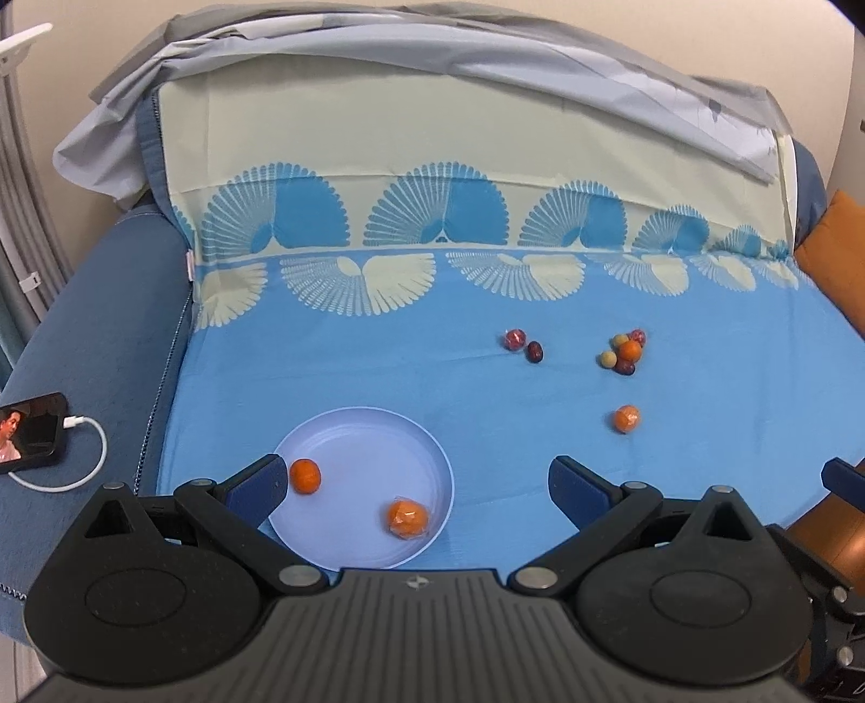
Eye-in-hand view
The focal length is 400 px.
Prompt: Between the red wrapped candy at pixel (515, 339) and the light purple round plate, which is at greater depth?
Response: red wrapped candy

